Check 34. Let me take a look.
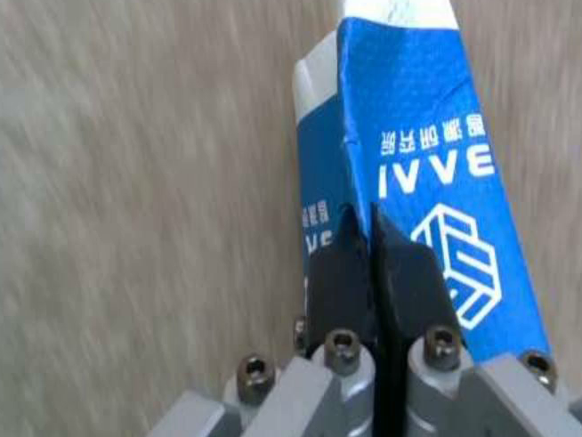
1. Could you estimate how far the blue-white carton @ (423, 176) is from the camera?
Roughly 14.6 cm from the viewpoint.
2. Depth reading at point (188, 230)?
Estimated at 17.1 cm.
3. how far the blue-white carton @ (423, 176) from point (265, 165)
Close to 6.0 cm.
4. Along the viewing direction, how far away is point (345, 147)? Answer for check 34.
Point (345, 147) sits about 14.3 cm away.
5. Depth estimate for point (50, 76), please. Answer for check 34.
Somewhere near 17.8 cm.
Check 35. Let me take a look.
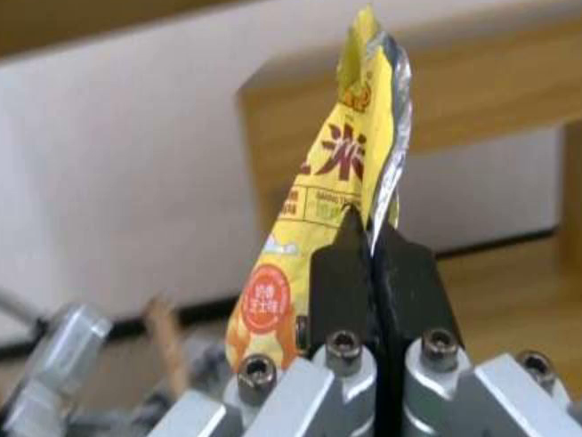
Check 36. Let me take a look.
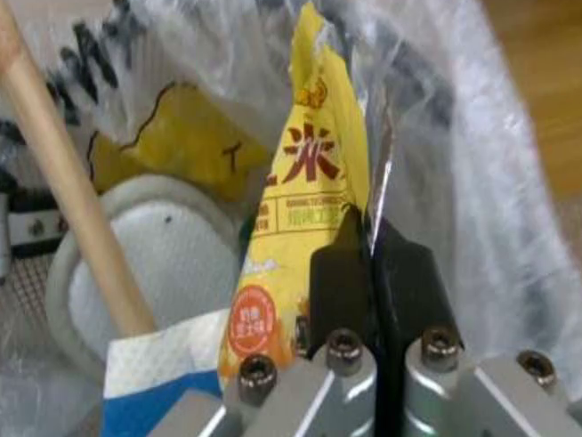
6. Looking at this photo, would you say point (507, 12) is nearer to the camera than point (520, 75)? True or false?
False.
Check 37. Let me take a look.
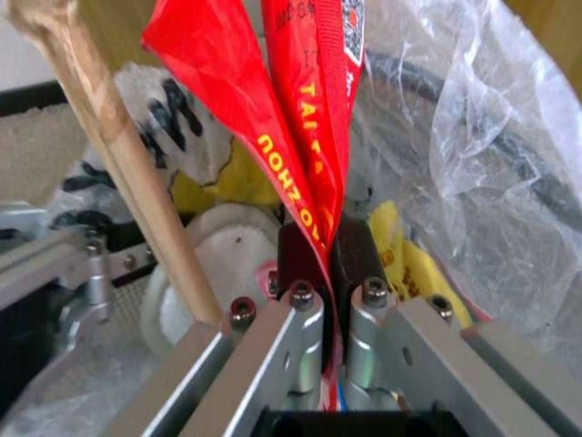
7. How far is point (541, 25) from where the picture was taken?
Maybe 46.6 cm.
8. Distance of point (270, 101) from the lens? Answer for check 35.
Somewhere near 49.5 cm.
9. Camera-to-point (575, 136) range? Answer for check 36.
Looks like 52.6 cm.
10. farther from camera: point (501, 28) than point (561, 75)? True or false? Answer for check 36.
True.
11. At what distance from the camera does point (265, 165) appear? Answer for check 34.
The depth is 16.9 cm.
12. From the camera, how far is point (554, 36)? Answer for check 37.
44.9 cm.
